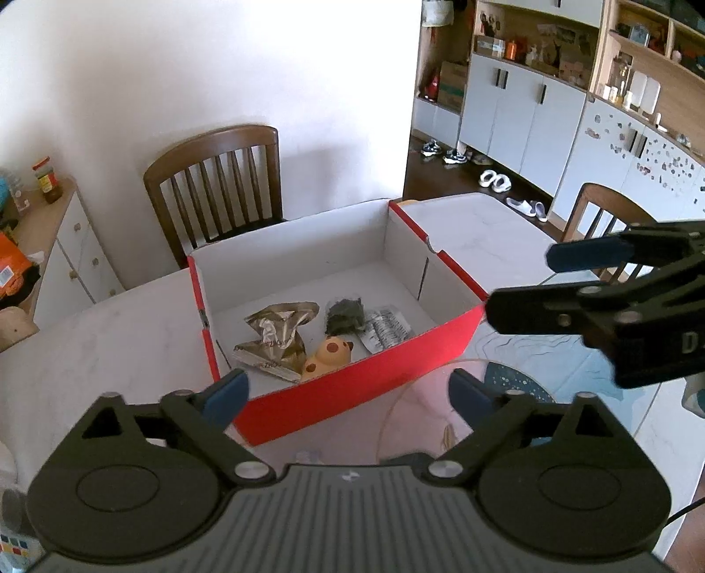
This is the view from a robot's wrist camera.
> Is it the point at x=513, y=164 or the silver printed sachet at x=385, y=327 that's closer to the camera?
The silver printed sachet at x=385, y=327.
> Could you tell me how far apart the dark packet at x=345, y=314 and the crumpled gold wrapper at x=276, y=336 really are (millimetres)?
89 millimetres.
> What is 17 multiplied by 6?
102
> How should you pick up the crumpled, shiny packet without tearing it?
Grip it gently by a folded edge and lift it slowly without squeezing hard.
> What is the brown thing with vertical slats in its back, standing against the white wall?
A wooden chair
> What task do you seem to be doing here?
Putting items in or taking them out of a box
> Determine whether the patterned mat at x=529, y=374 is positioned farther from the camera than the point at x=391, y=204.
No.
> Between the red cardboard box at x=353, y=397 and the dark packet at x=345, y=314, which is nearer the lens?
The red cardboard box.
